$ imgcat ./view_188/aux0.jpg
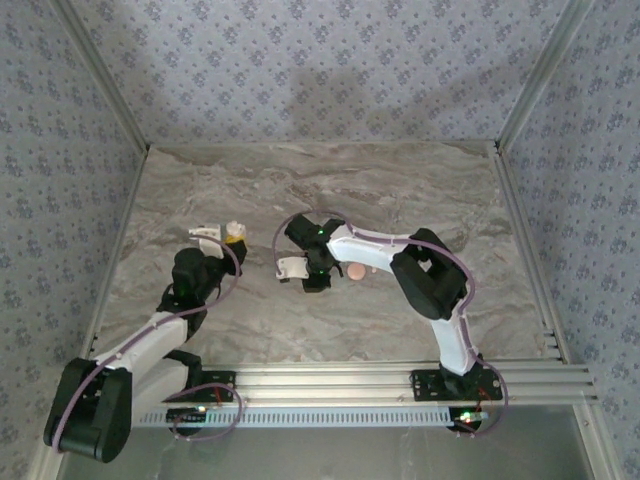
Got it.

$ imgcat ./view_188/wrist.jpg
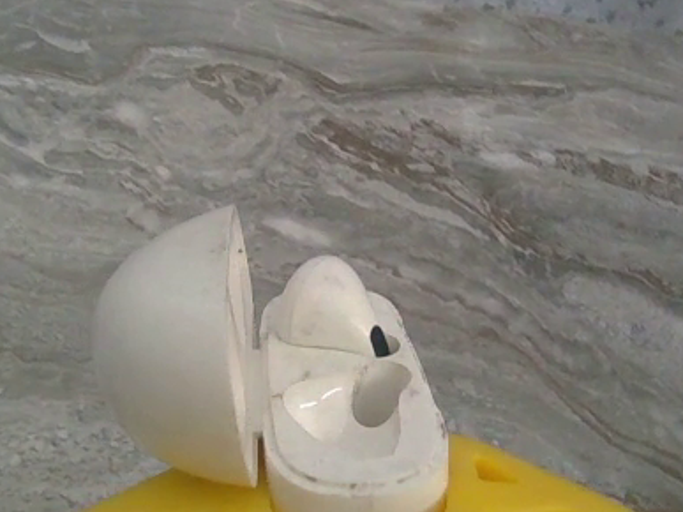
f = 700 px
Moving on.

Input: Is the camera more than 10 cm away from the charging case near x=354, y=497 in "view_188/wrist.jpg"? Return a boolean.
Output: False
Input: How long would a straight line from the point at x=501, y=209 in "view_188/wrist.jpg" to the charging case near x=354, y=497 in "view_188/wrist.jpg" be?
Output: Around 32.9 cm
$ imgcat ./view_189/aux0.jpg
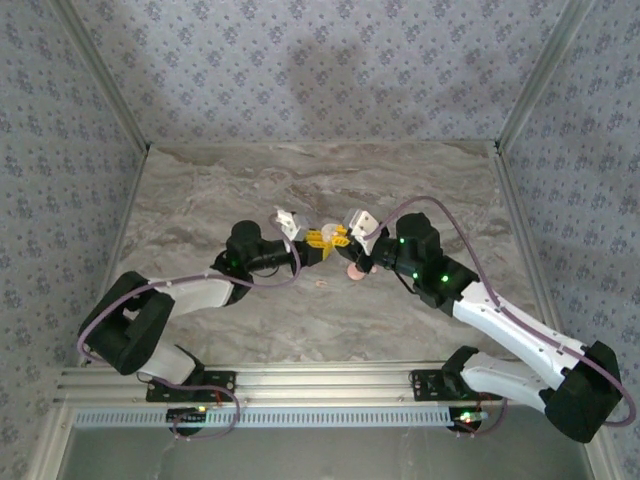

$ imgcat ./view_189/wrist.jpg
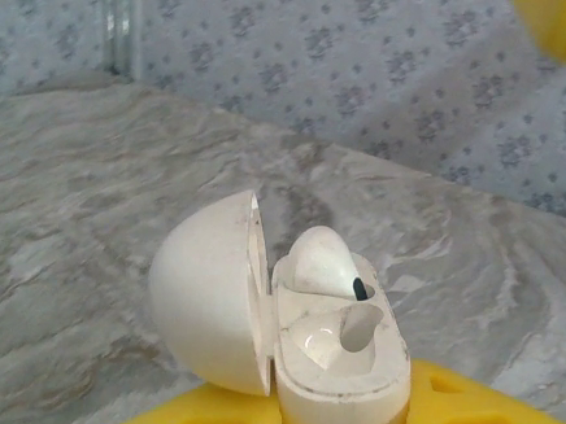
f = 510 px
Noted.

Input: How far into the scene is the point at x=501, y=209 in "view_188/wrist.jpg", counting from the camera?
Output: Around 38.2 cm
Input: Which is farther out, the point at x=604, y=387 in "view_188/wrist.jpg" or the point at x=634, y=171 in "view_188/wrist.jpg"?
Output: The point at x=634, y=171 in "view_188/wrist.jpg"
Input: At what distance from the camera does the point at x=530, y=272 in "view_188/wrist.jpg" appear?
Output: Around 35.2 cm
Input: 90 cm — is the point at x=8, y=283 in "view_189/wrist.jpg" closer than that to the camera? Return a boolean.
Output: True
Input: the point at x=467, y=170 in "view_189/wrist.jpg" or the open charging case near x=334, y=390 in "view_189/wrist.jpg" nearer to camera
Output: The open charging case near x=334, y=390 in "view_189/wrist.jpg"
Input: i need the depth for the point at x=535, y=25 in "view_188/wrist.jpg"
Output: Around 57.4 cm
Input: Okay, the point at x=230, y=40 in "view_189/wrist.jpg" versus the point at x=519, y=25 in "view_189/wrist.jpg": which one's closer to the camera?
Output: The point at x=519, y=25 in "view_189/wrist.jpg"
